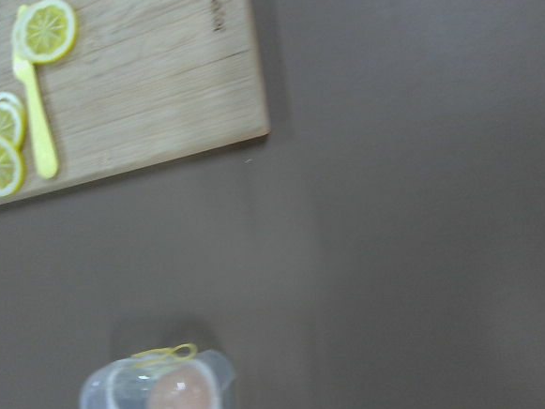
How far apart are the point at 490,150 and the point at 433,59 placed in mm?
75

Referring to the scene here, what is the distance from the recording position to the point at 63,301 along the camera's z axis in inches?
15.92

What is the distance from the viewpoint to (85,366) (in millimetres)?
392

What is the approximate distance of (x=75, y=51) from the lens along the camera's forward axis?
394mm

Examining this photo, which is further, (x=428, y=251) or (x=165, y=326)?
(x=165, y=326)

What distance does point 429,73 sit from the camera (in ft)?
1.014

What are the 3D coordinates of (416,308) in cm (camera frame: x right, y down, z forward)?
(10.1, 7.3, 30.4)

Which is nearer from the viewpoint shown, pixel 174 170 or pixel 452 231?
pixel 452 231

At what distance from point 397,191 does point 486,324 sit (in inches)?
4.18

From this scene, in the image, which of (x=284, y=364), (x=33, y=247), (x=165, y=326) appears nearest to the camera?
(x=284, y=364)

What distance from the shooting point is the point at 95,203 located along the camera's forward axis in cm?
39.9

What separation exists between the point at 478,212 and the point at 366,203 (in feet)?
0.247

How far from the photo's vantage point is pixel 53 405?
401 millimetres

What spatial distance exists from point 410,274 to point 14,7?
0.441 m

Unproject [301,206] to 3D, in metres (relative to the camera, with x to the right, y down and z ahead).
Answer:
(0.022, 0.002, 0.334)

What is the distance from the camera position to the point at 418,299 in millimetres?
303

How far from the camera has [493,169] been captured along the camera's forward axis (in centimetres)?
29.2

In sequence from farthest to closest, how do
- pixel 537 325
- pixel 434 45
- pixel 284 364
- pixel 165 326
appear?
pixel 165 326 → pixel 284 364 → pixel 434 45 → pixel 537 325

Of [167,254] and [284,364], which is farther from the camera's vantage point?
[167,254]

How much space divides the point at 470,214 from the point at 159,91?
25.9 cm

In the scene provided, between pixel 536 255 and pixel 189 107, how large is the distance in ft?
0.898

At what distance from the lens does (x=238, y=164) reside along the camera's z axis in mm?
354

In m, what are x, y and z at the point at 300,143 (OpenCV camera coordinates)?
(0.022, -0.048, 0.337)
